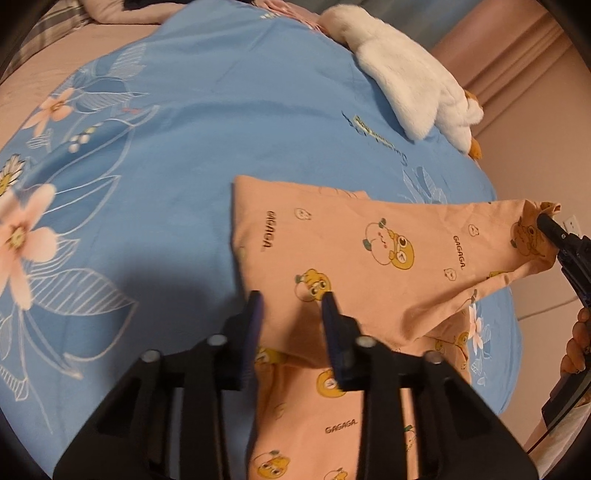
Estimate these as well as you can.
Which is closer to where the photo was taken from, the blue bedspread at (176, 155) or the white plush at (402, 73)? Return JSON.
=> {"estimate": "blue bedspread"}
Which lies at a shorter distance from the camera: the spot at (337, 410) or the spot at (358, 147)? Return JSON.
=> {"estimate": "spot at (337, 410)"}
Estimate depth: the spot at (283, 202). Answer in centimetres. Return JSON.
=> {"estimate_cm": 17.3}
Kindly provide the distance between the blue bedspread at (176, 155) and the white plush at (402, 73). Answer in centimetres. Return JSON.
=> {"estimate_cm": 49.3}
How far does the camera sit from the spot at (426, 181) (centimetres)? Return JSON.
=> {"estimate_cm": 41.1}
Not the pixel distance, the real one: how far is the spot at (283, 202) from the spot at (221, 91) (centimetres)? Return JSON.
=> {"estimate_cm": 19.3}
